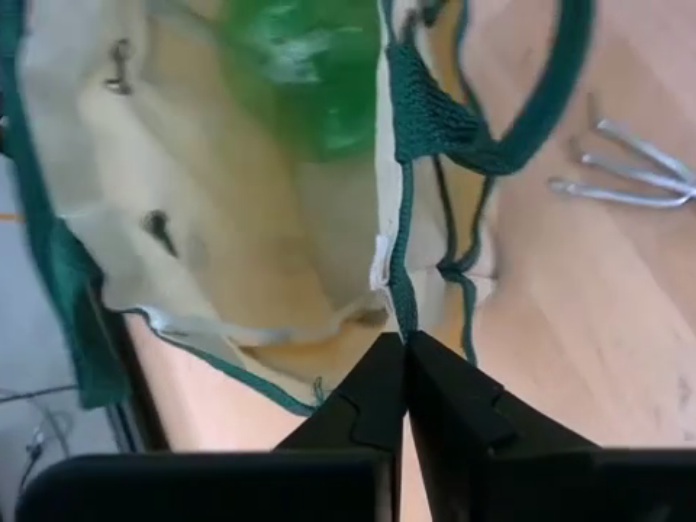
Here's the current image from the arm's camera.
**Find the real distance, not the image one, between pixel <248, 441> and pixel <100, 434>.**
159.6 centimetres.

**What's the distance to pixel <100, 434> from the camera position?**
159.5 centimetres.

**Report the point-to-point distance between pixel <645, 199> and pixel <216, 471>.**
21.9 centimetres.

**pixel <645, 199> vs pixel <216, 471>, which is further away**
Pixel <645, 199>.

